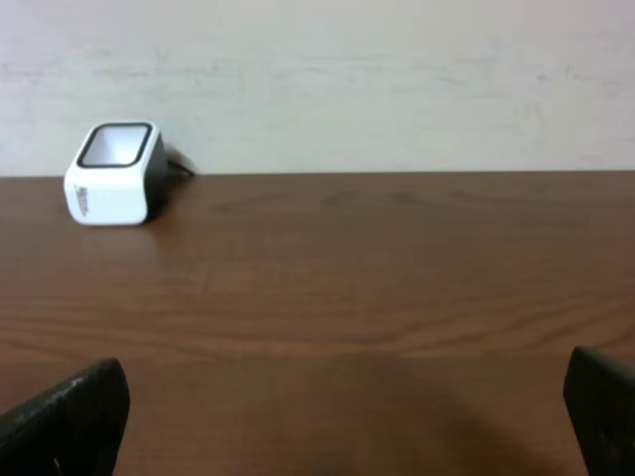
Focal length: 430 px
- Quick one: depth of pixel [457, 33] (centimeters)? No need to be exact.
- roughly 51 cm
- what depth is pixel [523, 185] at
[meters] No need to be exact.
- roughly 0.56 m
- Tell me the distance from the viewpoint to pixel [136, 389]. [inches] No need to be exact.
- roughly 12 in
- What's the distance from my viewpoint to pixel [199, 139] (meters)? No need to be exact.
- roughly 0.59 m
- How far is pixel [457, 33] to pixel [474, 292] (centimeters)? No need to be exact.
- roughly 33 cm
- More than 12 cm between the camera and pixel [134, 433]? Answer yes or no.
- yes
